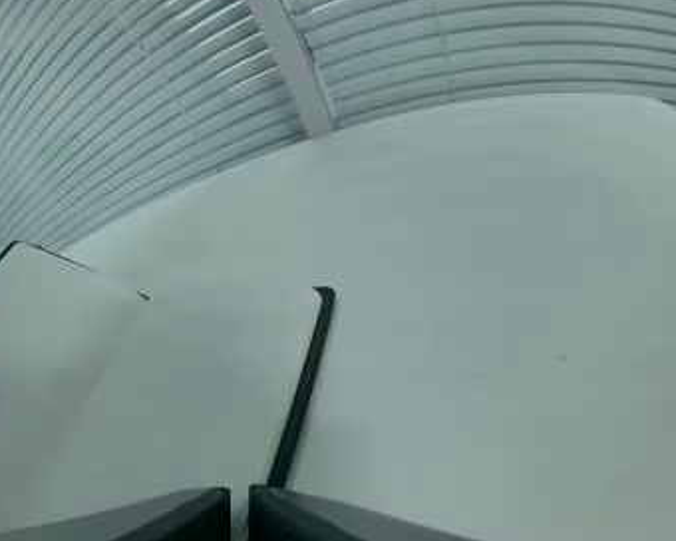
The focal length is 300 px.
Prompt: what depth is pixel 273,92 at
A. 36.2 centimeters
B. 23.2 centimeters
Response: A

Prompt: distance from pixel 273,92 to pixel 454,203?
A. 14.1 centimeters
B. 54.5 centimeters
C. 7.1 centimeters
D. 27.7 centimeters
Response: D

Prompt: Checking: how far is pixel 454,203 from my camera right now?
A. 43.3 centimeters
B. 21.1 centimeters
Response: B

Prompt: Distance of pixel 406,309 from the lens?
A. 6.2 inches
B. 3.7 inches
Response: A

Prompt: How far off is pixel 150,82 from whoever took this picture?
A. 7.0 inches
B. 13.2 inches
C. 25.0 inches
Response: B

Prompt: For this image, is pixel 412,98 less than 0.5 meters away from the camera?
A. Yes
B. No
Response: A

